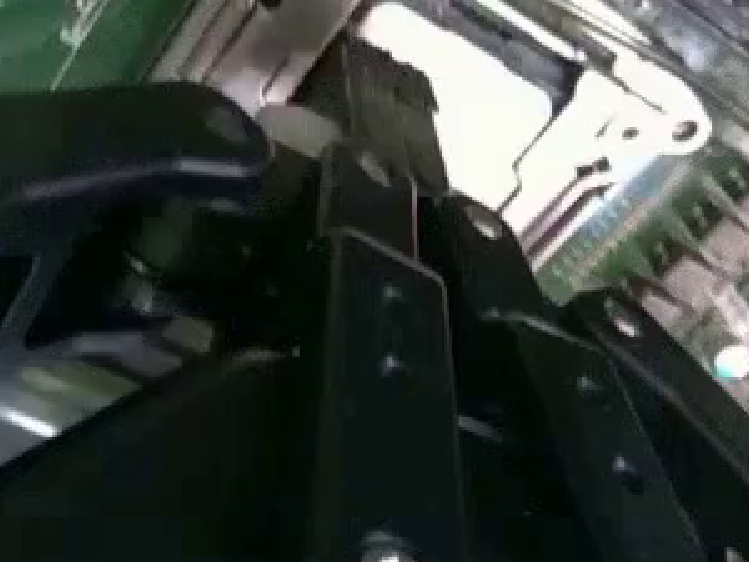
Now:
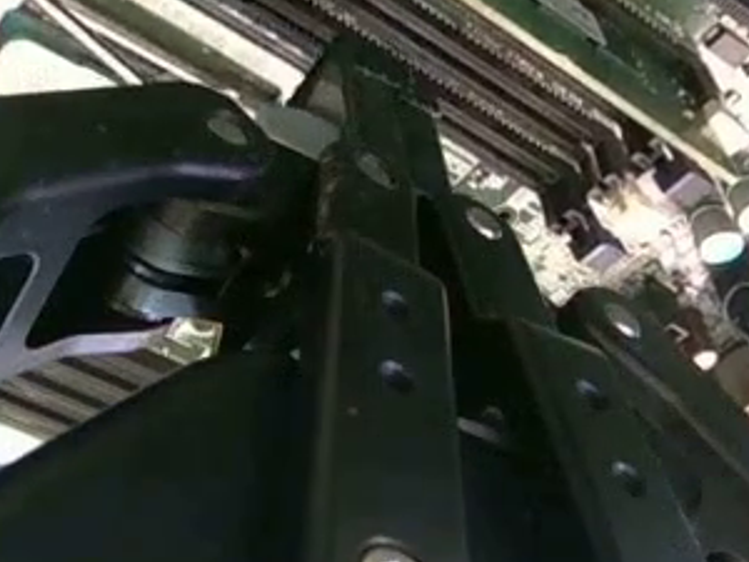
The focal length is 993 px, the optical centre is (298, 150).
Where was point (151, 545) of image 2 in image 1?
on the gripper
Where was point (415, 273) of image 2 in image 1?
on the gripper
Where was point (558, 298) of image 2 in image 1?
out of view
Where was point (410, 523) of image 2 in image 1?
on the gripper
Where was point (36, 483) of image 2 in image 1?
on the gripper
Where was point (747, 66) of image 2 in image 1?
out of view
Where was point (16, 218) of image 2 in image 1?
on the gripper
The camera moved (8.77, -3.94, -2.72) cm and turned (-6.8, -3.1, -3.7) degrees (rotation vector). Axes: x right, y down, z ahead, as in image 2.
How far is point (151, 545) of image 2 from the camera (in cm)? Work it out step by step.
Match in image 1: it moves with the camera, so can't triangulate
Estimated depth ≈ 6.7 cm
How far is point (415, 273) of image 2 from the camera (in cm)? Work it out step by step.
Match in image 1: it moves with the camera, so can't triangulate
Estimated depth ≈ 10.2 cm
